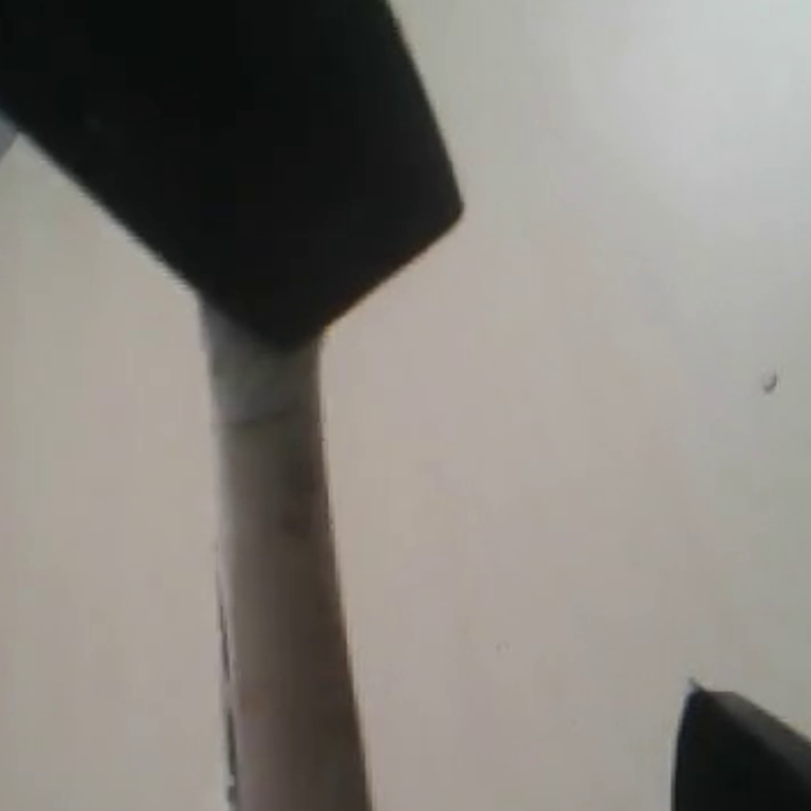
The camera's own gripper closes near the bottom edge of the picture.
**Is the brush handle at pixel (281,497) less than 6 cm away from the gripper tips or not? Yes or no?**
yes

